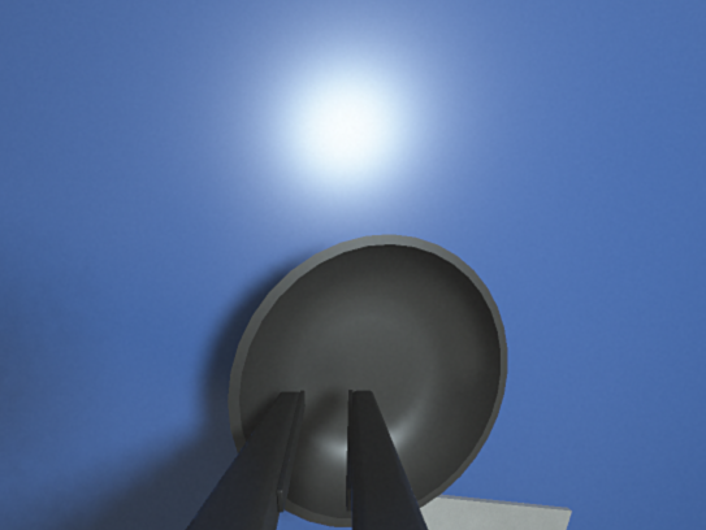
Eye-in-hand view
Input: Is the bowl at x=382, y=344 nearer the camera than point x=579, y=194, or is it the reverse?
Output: The bowl at x=382, y=344
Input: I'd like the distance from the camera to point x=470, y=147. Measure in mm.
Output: 157 millimeters
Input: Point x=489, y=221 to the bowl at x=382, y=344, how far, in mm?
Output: 65 millimeters
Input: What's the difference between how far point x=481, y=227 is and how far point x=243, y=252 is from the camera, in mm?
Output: 29 millimeters
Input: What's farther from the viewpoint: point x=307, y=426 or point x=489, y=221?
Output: Point x=489, y=221
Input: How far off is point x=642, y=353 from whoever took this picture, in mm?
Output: 201 millimeters
